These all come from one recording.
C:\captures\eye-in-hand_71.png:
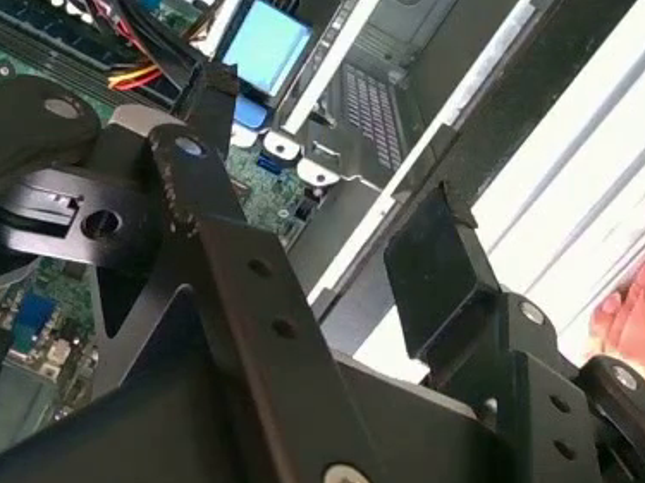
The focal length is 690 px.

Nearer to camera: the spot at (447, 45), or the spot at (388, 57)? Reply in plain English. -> Out of the spot at (447, 45) and the spot at (388, 57), closest to the camera is the spot at (447, 45).
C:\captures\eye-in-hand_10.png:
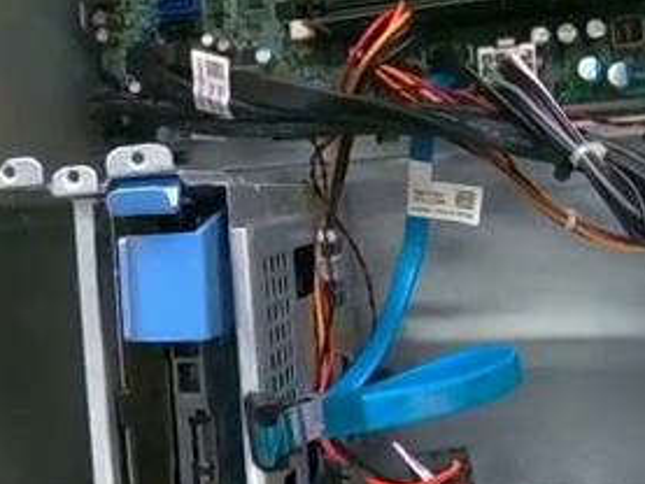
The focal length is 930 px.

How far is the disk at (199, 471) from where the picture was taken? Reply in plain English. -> The disk at (199, 471) lies at roughly 22.7 centimeters from the camera.
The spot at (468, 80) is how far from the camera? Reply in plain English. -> From the lens, the spot at (468, 80) is about 29.1 centimeters away.
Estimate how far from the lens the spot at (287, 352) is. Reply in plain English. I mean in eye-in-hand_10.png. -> The spot at (287, 352) is at a depth of 26.7 centimeters.
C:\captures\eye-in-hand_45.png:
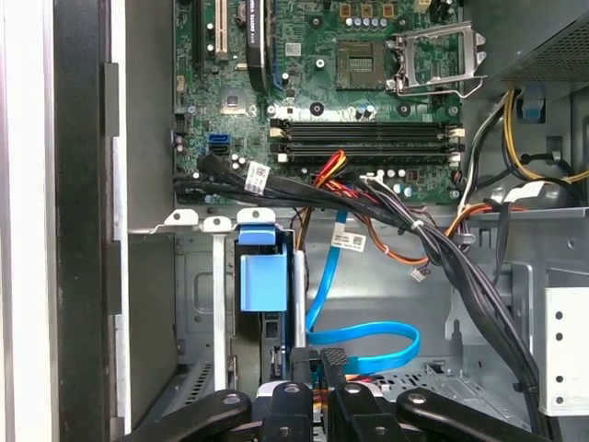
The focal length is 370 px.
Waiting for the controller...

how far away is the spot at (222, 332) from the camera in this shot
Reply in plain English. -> The camera's distance to the spot at (222, 332) comes out to 17.0 centimeters.
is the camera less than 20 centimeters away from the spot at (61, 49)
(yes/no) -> Yes
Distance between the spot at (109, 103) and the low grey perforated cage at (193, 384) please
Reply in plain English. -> Measured point to point, the spot at (109, 103) and the low grey perforated cage at (193, 384) are 20.1 centimeters apart.
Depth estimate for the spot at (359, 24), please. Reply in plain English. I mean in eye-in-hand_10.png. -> The picture puts the spot at (359, 24) at a depth of 33.4 centimeters.
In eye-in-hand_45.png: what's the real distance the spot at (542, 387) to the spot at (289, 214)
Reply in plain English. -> A straight line from the spot at (542, 387) to the spot at (289, 214) would be 18.6 centimeters long.
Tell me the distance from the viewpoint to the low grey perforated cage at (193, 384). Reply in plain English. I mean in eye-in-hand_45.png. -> The range from the camera to the low grey perforated cage at (193, 384) is 26.5 centimeters.
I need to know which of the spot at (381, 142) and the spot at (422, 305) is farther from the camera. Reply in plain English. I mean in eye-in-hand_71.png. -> Depth comparison of the spot at (381, 142) and the spot at (422, 305): the farther is the spot at (381, 142).
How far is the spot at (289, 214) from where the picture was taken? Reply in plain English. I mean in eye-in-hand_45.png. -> From the lens, the spot at (289, 214) is about 28.3 centimeters away.
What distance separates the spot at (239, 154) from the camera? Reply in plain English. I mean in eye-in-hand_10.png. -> The range from the camera to the spot at (239, 154) is 37.0 centimeters.
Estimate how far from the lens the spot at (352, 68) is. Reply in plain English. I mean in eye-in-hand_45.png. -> Seen from the camera, the spot at (352, 68) lies at a depth of 31.0 centimeters.
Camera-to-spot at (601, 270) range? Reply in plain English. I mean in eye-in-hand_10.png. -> The z-distance from the camera to the spot at (601, 270) is 35.1 centimeters.
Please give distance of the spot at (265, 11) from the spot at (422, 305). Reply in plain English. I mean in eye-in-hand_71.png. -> A straight line from the spot at (265, 11) to the spot at (422, 305) would be 12.6 centimeters long.
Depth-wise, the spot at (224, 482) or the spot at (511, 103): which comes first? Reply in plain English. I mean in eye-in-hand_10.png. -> Looking at the spot at (224, 482) and the spot at (511, 103), what sits nearer the lens is the spot at (224, 482).
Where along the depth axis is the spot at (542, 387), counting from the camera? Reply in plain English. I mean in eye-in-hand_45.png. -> From the lens, the spot at (542, 387) is about 17.3 centimeters away.
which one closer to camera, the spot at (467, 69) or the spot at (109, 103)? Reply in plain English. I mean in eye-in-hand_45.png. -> Between the spot at (467, 69) and the spot at (109, 103), the lens is nearest to the spot at (109, 103).
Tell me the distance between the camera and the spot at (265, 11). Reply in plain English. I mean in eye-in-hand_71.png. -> Seen from the camera, the spot at (265, 11) lies at a depth of 21.5 centimeters.
